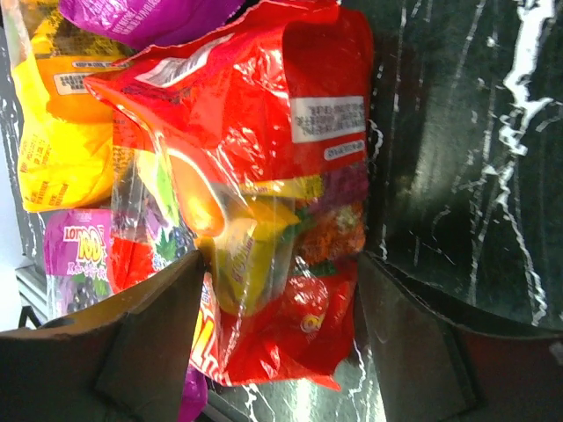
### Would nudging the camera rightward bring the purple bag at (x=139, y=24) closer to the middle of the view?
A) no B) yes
A)

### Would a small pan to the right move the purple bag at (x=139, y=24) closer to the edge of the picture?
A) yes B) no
A)

